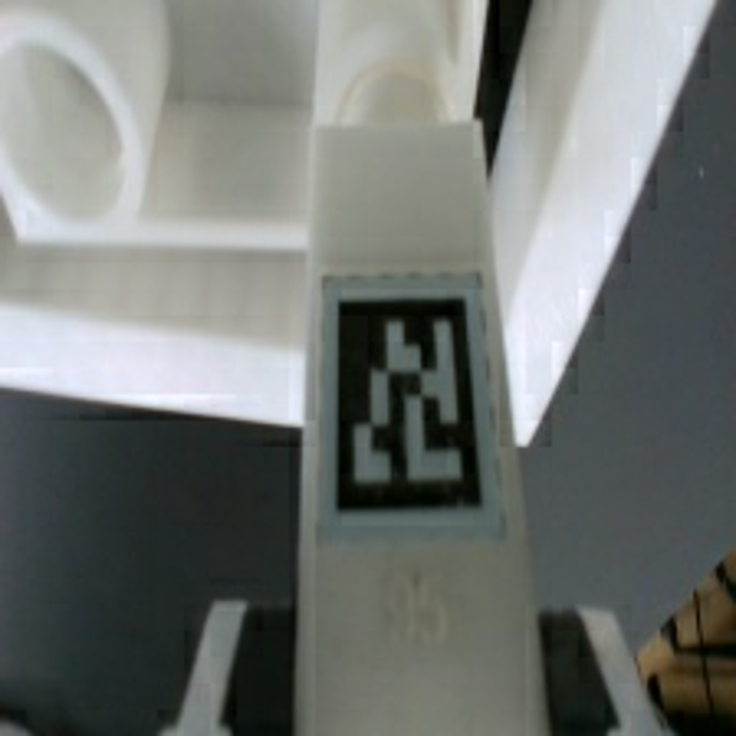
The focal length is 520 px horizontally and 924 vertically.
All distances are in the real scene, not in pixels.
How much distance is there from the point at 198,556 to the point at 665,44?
228 millimetres

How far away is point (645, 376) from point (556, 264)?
9.2 cm

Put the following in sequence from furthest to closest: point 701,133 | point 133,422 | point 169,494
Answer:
point 169,494 → point 133,422 → point 701,133

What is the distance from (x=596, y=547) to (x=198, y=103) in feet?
0.710

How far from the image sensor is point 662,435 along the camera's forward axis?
0.211 m

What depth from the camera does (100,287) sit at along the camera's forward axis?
13.5 cm

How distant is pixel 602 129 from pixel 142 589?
0.253 meters

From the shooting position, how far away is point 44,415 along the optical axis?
0.201 metres

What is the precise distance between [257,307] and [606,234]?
88 mm

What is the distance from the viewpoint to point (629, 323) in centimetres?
18.0

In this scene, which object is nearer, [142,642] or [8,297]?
[8,297]

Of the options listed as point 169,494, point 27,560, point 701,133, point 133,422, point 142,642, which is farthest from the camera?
point 142,642

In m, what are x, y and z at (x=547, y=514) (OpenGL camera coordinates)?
(0.080, -0.039, -0.240)

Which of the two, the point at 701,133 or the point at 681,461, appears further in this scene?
the point at 681,461

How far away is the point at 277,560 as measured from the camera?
0.258m

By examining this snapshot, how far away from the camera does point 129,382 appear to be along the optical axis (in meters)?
0.143

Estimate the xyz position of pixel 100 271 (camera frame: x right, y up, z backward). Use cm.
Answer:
(-7.2, 1.3, -13.7)

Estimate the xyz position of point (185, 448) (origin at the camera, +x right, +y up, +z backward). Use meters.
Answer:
(-0.077, -0.020, -0.213)

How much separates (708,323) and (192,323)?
0.169 metres

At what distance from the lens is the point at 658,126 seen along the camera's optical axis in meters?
0.104

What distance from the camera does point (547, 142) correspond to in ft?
0.371

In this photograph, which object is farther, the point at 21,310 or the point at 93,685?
the point at 93,685

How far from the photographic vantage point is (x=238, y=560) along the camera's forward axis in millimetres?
256
